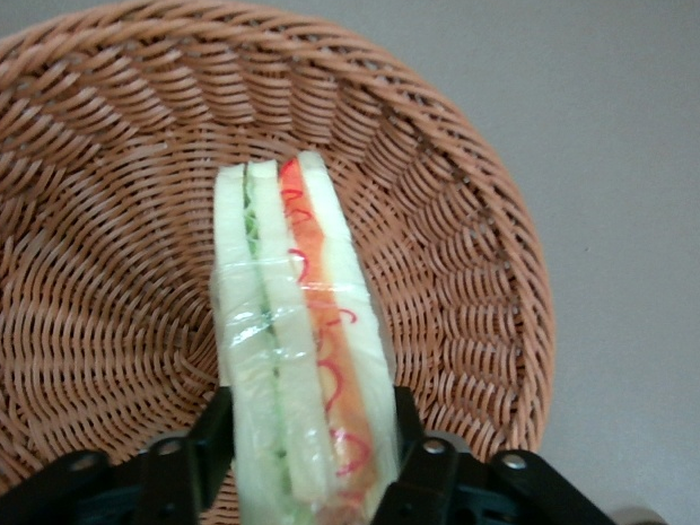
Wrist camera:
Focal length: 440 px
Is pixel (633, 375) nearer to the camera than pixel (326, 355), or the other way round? Pixel (326, 355)
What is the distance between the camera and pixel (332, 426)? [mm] Roughly 135 mm
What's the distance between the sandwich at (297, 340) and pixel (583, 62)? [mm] Roughly 227 mm
